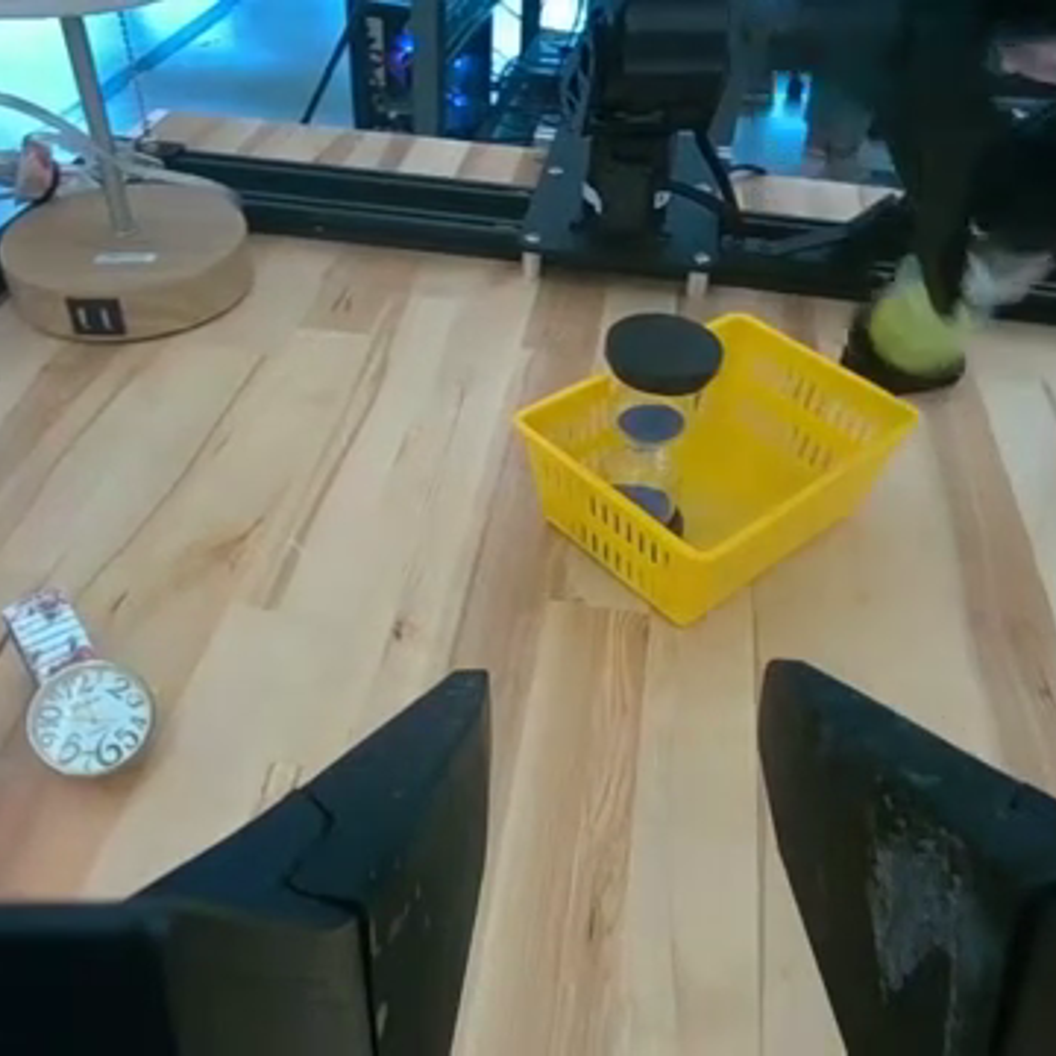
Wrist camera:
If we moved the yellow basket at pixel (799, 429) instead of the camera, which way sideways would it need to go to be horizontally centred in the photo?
left
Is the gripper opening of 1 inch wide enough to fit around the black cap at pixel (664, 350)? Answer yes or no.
no
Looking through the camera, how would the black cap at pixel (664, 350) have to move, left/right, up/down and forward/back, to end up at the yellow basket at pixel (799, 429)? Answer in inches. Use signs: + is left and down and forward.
-3.1, 0.8, 3.9
